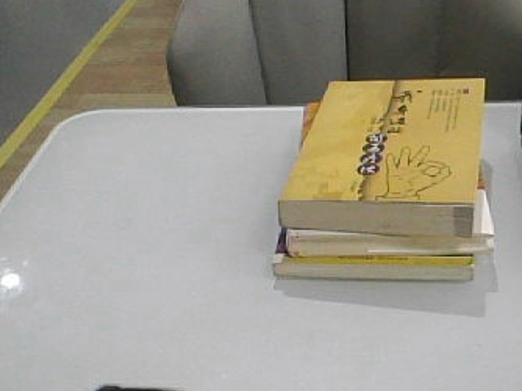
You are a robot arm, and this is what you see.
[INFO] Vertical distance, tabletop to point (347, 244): 27 millimetres
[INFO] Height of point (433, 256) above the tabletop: 18 millimetres
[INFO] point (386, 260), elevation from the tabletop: 15 millimetres
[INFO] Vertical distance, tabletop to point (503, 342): 0 millimetres
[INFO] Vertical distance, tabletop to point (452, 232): 43 millimetres
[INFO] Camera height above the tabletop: 365 millimetres
